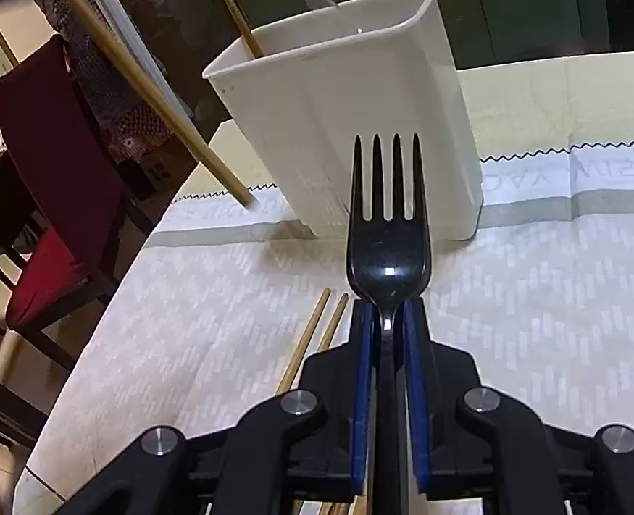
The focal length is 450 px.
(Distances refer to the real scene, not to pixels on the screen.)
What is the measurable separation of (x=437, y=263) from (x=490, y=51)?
165.0 centimetres

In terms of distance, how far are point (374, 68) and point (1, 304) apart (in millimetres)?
3053

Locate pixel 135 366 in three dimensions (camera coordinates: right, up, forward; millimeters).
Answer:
(-157, -96, 355)

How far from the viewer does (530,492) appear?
0.183 feet

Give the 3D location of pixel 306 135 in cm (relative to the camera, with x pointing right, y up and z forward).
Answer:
(-0.7, 7.3, 26.1)

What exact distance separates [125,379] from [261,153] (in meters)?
0.22

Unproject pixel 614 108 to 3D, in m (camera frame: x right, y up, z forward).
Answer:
(0.249, 0.122, 0.301)

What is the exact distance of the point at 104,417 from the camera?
1.086ft

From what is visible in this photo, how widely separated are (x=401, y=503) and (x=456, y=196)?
0.21 metres

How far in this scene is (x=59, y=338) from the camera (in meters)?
1.76

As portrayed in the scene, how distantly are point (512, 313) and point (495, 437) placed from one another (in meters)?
0.19

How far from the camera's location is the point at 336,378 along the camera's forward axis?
93 millimetres

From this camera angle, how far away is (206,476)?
7.1cm

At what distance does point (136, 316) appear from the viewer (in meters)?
0.40

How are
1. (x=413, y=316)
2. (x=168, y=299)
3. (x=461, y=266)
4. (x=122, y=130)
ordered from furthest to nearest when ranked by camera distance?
(x=122, y=130)
(x=168, y=299)
(x=461, y=266)
(x=413, y=316)

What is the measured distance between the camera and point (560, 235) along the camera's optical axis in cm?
25.6

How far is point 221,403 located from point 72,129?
118.0cm

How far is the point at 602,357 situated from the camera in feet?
0.64

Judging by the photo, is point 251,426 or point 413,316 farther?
point 413,316

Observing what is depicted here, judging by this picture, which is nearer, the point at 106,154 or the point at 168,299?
the point at 168,299

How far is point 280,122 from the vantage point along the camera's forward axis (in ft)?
0.85

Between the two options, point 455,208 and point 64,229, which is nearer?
point 455,208

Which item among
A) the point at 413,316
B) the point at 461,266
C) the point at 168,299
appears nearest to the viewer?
the point at 413,316
